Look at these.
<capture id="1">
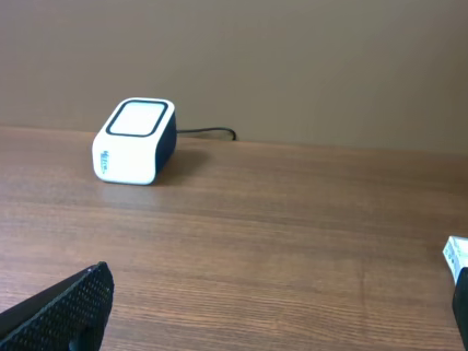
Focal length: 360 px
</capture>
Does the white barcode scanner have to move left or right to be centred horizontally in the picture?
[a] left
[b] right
b
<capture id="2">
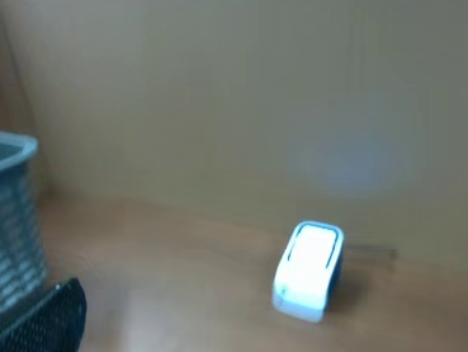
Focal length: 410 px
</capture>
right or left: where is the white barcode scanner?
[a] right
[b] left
a
